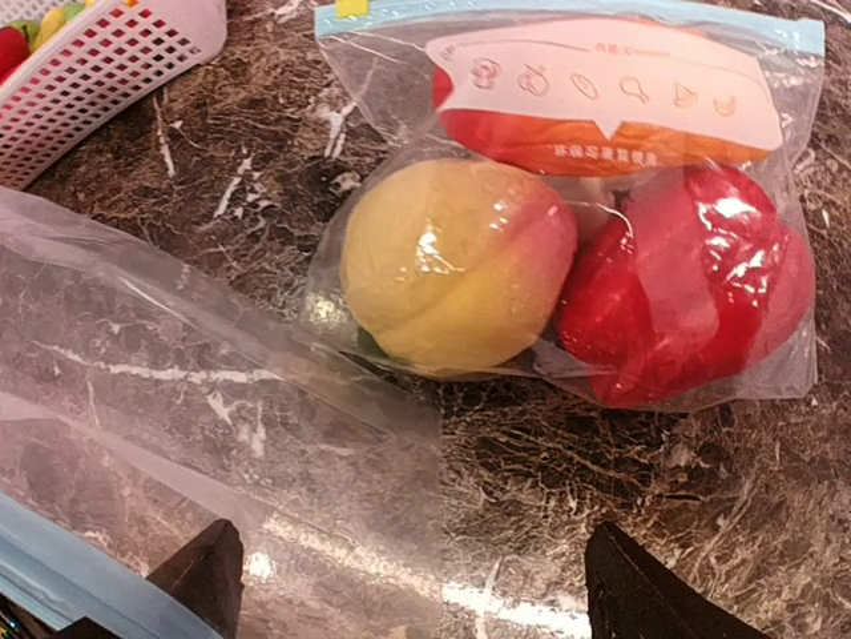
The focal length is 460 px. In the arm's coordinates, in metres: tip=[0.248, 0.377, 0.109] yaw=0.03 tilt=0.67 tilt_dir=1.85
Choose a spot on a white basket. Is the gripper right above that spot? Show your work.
White basket: pixel (116, 52)
Spot straight below the gripper: (459, 485)
Error right in the picture ≈ -0.188 m
Error up in the picture ≈ 0.232 m
Picture right, in the arm's axes = (cos(yaw), sin(yaw)) = (cos(0.03), sin(0.03)) = (1.000, 0.030)
Picture up, in the arm's axes = (-sin(yaw), cos(yaw)) = (-0.030, 1.000)
Move = error right · picture right + error up · picture up = -0.188 · (1.000, 0.030) + 0.232 · (-0.030, 1.000) = (-0.195, 0.226) m
Goal = tip + move = (0.248, 0.377) + (-0.195, 0.226) = (0.053, 0.603) m
Length of the move = √((-0.195)² + 0.226²) = 0.298 m
Lined up (within 0.02 m)? 0.298 ≥ 0.02, so no
